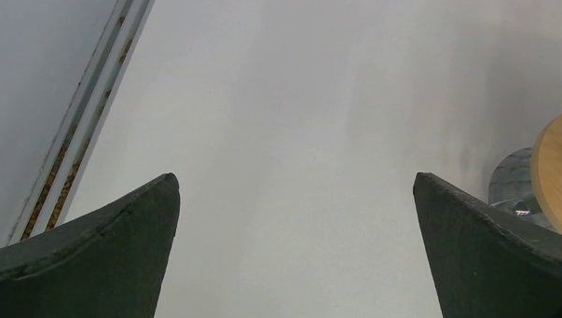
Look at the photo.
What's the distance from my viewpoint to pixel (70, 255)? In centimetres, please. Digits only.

8.3

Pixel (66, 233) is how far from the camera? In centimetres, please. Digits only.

9.4

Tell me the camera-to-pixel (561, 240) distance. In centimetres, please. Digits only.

8.4

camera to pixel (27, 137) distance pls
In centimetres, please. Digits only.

42.9

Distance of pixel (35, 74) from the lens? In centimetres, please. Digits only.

41.7

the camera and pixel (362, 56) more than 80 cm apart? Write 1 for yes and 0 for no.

0

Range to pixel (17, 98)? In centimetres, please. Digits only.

40.4

